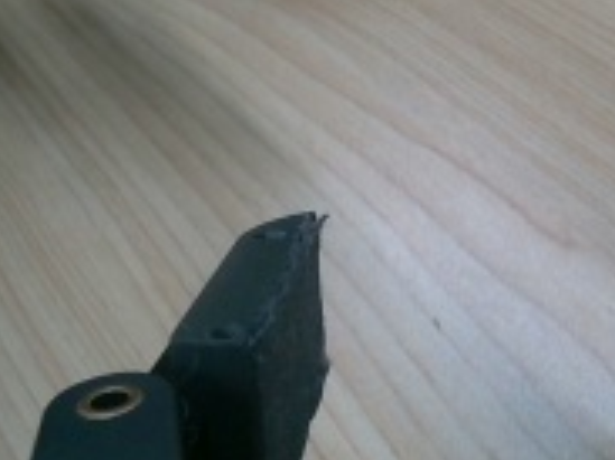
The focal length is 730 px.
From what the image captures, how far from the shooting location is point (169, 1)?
0.776 ft

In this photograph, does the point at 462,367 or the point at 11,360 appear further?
the point at 11,360

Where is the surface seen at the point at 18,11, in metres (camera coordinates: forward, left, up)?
(0.253, 0.091, 0.071)

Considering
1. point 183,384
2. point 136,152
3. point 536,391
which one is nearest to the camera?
point 183,384

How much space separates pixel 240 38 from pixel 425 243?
0.302 ft

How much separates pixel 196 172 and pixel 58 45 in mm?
77

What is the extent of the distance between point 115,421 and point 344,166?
122 mm

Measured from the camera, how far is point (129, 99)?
0.217 metres

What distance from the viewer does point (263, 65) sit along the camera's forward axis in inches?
8.28

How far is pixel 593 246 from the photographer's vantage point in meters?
0.153

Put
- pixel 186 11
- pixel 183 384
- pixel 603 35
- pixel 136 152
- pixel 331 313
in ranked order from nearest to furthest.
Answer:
pixel 183 384
pixel 331 313
pixel 603 35
pixel 136 152
pixel 186 11

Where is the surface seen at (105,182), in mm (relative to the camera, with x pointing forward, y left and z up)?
(201, 51, 12)

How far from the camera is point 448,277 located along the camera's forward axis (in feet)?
0.520

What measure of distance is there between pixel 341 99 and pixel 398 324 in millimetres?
68

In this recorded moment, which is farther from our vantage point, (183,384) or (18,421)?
(18,421)

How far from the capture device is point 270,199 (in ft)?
0.602

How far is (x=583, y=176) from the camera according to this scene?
163mm

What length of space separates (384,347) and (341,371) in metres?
0.010

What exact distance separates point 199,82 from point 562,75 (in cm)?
10.0

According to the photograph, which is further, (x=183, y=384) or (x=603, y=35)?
(x=603, y=35)

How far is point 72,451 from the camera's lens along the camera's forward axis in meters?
0.065

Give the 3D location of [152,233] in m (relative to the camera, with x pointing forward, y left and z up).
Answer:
(0.188, 0.037, -0.001)

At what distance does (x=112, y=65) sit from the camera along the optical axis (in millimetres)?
227
